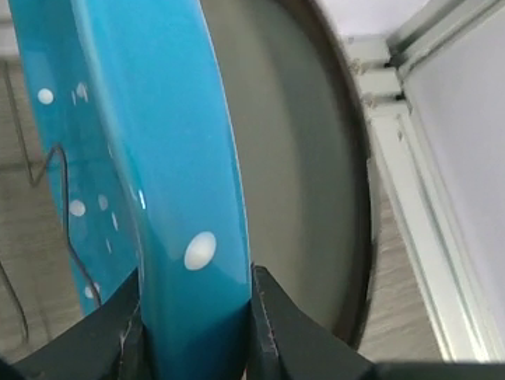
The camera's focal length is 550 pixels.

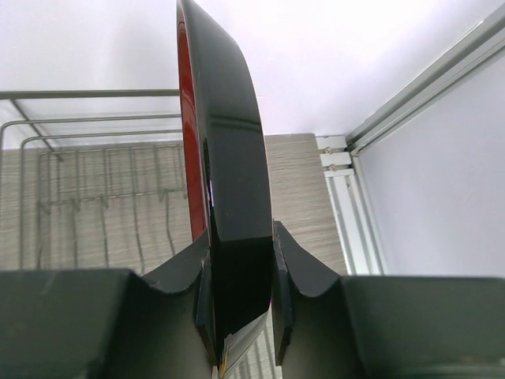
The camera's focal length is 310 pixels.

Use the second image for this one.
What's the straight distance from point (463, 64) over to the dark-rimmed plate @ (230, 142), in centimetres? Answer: 34.8
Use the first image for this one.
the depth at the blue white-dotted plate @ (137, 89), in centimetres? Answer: 8.8
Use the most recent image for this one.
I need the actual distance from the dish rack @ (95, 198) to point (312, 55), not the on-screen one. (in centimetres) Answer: 29.9
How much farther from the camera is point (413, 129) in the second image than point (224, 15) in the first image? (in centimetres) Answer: 21.8
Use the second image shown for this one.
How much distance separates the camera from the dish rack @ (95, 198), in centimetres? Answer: 37.7
